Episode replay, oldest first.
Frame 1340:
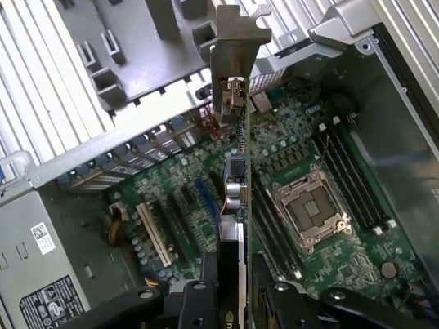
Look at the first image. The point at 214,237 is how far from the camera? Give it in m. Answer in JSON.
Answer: {"estimate_m": 0.420}
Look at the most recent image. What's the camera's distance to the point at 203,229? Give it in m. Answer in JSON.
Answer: {"estimate_m": 0.420}
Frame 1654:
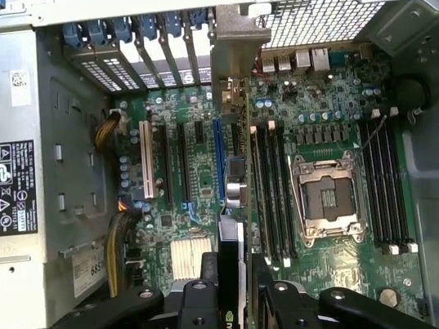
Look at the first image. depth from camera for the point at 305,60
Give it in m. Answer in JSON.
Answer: {"estimate_m": 0.311}
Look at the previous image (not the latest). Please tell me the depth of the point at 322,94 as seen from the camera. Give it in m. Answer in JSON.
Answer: {"estimate_m": 0.433}
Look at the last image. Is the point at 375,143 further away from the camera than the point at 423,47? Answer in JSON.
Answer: {"estimate": true}
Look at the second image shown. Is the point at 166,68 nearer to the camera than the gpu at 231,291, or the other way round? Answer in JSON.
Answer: {"estimate": "gpu at 231,291"}
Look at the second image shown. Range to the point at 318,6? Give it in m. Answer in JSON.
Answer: {"estimate_m": 0.243}
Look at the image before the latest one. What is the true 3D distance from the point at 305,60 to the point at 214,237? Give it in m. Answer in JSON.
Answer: {"estimate_m": 0.239}
